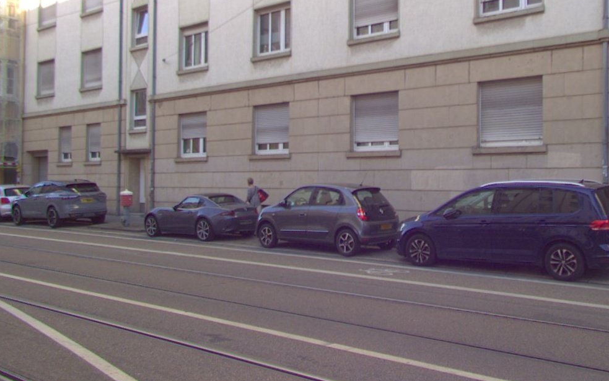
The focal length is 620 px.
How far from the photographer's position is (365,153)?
1761 cm

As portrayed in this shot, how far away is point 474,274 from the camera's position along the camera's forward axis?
36.1 ft

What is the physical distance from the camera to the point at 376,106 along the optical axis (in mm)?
17690

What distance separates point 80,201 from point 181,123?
4.56 m

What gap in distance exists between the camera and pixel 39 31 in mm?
30983

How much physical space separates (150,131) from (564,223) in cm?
1828

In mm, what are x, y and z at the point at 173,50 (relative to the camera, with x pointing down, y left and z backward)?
(-5226, 5006, -23894)

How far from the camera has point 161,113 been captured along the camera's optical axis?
959 inches

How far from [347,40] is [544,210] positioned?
9538 millimetres

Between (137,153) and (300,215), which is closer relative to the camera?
(300,215)

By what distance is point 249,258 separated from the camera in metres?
13.0

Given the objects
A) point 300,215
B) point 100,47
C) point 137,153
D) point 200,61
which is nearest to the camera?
point 300,215

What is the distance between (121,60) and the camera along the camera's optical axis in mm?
26250

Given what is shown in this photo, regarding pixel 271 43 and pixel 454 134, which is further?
pixel 271 43

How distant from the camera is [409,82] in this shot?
16.7 meters

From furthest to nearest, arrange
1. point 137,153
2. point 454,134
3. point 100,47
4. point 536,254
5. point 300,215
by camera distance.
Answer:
point 100,47
point 137,153
point 454,134
point 300,215
point 536,254

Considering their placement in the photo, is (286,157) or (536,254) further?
(286,157)

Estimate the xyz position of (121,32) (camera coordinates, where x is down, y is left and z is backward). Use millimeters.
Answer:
(-6438, 7632, -26206)

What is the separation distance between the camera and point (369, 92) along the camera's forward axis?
17596 mm

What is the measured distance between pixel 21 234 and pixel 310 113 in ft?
32.4

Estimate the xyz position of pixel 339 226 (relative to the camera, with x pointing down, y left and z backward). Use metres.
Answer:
(0.76, -0.79, -13.48)

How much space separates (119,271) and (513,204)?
6.95m

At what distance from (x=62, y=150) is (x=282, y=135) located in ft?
46.8
